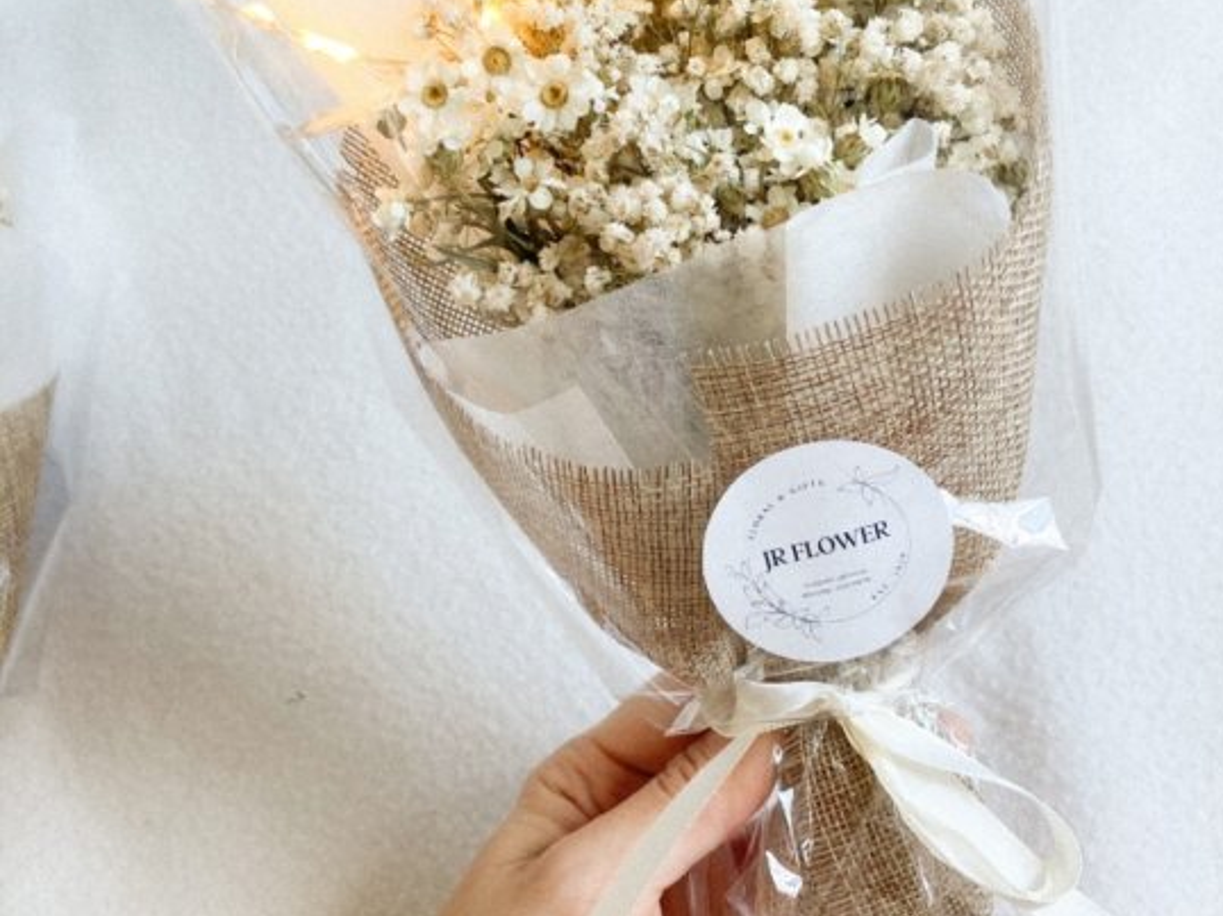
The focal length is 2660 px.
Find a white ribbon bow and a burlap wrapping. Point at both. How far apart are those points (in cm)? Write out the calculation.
White ribbon bow: at (910, 792), depth ≈ 54.3 cm
Burlap wrapping: at (646, 594), depth ≈ 52.7 cm
Offset in the image plane ≈ 6.8 cm
Depth offset = 54.3 − 52.7 = 1.6 cm
Distance = √(offset in the image plane² + depth offset²) = √(6.8² + 1.6²) = 7.0 cm
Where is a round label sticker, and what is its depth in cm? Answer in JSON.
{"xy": [828, 551], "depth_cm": 51.2}
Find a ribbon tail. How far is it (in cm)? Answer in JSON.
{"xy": [653, 855], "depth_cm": 54.2}
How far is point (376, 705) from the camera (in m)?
0.661
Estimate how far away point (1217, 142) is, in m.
0.659
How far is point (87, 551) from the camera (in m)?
0.687
